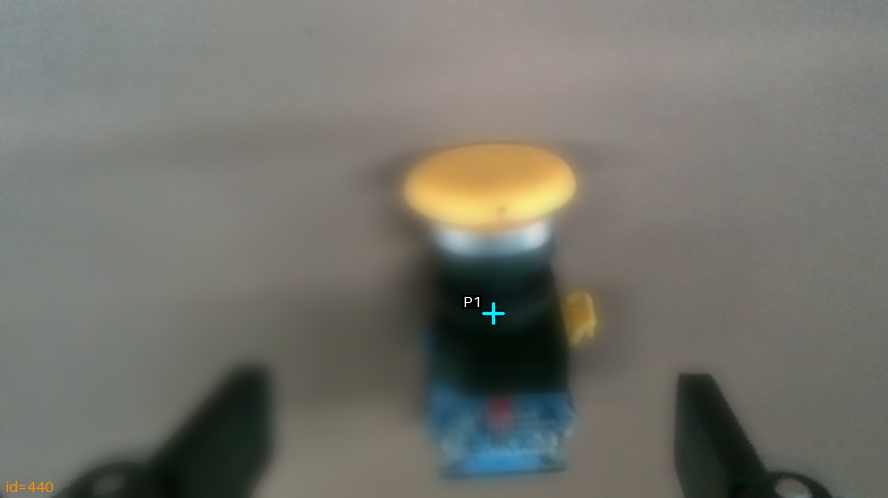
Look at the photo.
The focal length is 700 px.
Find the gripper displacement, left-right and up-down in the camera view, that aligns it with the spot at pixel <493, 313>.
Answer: 0.5 centimetres right, 2.6 centimetres up.
